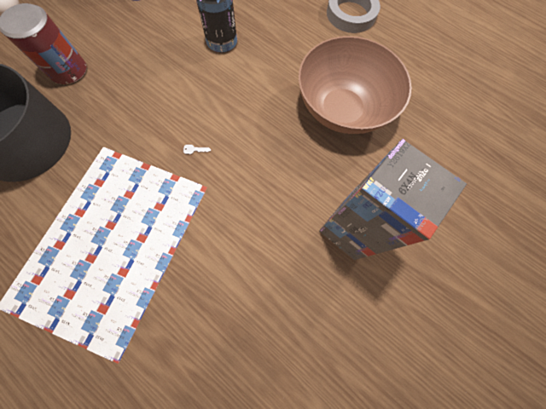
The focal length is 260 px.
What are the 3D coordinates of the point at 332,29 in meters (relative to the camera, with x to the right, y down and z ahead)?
(0.133, -0.392, 0.585)

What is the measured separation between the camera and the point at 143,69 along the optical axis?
1.762 feet

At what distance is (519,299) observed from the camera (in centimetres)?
42.6

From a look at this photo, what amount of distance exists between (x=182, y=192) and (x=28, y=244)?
25.7 centimetres

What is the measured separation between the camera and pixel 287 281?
1.389 ft

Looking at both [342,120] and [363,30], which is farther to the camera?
[363,30]

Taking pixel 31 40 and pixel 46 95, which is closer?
pixel 31 40

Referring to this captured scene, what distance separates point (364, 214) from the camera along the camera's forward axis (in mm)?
286

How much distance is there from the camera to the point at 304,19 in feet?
1.941

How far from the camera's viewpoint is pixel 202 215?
0.451 m

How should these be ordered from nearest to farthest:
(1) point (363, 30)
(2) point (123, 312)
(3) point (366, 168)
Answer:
(2) point (123, 312)
(3) point (366, 168)
(1) point (363, 30)

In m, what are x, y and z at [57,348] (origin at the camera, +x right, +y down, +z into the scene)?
(-0.317, 0.213, 0.385)

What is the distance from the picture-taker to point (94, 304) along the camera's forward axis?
0.404m

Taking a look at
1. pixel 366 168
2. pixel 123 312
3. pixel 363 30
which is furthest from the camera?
pixel 363 30

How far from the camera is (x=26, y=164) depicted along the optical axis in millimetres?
429

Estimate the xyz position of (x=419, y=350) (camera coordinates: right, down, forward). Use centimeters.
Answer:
(22.3, 22.3, 39.9)

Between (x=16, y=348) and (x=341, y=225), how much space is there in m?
0.505

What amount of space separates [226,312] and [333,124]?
0.348 meters

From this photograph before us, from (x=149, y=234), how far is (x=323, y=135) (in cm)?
36.2

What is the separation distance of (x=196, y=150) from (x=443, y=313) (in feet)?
1.638

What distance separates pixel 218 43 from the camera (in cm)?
52.8

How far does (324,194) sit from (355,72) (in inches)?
10.37
